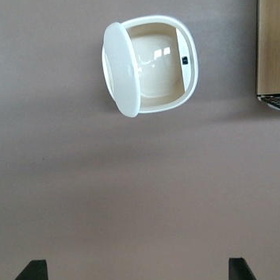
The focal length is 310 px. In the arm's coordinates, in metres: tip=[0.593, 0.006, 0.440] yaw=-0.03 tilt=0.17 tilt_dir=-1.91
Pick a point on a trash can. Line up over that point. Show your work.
Trash can: at (158, 66)
Where the gripper would land: (168, 111)
Offset right in the picture: about -0.015 m
Offset up in the picture: about 0.084 m
Picture right, in the arm's axes = (cos(yaw), sin(yaw)) = (cos(-0.03), sin(-0.03)) = (1.000, -0.030)
Picture up, in the arm's axes = (-sin(yaw), cos(yaw)) = (0.030, 1.000)
Move = offset right * picture right + offset up * picture up = -0.015 * (1.000, -0.030) + 0.084 * (0.030, 1.000) = (-0.012, 0.084) m
Goal = tip + move = (0.593, 0.006) + (-0.012, 0.084) = (0.581, 0.090) m
Distance to move = sqrt((-0.012)^2 + 0.084^2) = 0.085 m
Lined up before the move (within 0.02 m)? 0.085 >= 0.02, so no
